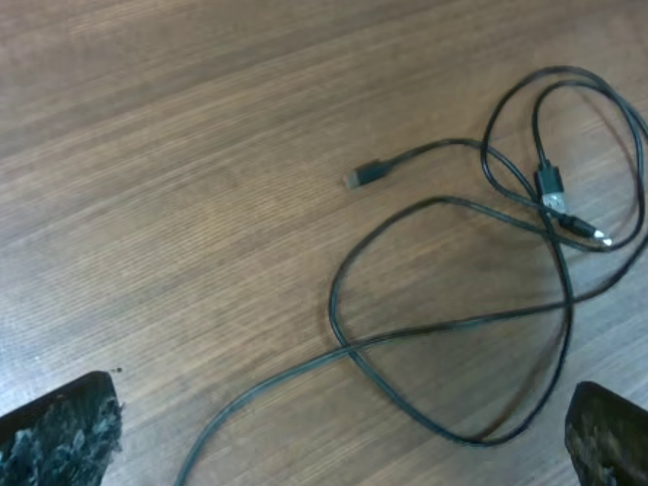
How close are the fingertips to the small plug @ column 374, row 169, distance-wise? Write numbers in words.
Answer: Nineteen centimetres
